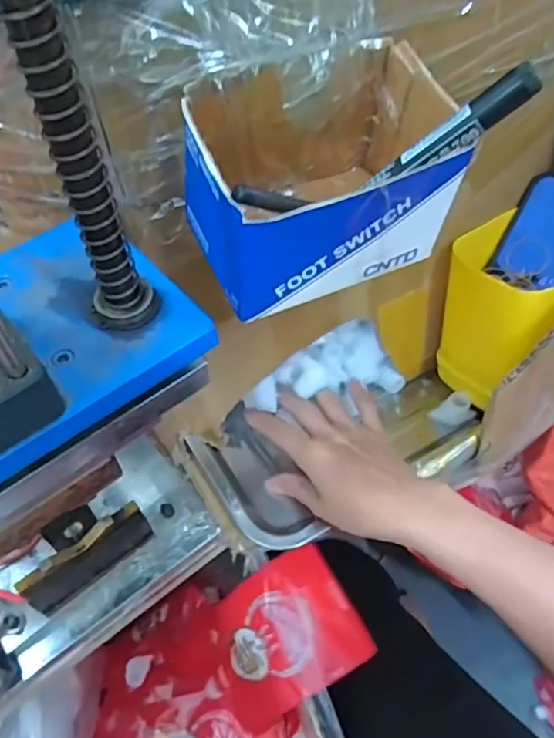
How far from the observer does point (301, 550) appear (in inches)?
20.95

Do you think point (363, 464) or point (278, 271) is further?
point (363, 464)

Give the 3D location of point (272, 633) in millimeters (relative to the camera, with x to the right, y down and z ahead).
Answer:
(-4, 247, 505)

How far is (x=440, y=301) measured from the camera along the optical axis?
19.08 inches

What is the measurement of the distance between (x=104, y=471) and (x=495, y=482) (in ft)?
2.862

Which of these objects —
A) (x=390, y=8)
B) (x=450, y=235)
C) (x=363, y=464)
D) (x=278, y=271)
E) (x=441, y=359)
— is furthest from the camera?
(x=441, y=359)

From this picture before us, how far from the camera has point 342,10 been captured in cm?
29.5

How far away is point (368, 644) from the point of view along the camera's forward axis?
1.614 feet

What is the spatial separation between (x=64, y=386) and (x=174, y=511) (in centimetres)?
22.8

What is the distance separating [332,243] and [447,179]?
62mm

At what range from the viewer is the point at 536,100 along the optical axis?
1.426 feet

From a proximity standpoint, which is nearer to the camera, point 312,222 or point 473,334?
point 312,222

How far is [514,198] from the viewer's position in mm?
476

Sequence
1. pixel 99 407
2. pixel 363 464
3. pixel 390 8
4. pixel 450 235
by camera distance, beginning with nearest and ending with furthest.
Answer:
pixel 99 407, pixel 390 8, pixel 363 464, pixel 450 235

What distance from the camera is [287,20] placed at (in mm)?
290

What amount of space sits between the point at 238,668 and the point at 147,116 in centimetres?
47.3

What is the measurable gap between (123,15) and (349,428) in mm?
293

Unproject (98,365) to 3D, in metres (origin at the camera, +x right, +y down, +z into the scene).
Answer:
(-0.084, -0.001, 0.263)

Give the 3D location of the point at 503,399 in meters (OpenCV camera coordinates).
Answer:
(0.162, 0.024, 0.411)

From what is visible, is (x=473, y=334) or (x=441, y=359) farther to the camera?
(x=441, y=359)

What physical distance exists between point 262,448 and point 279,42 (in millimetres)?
304

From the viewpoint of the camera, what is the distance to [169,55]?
0.276 meters

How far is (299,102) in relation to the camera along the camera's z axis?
30.9 centimetres
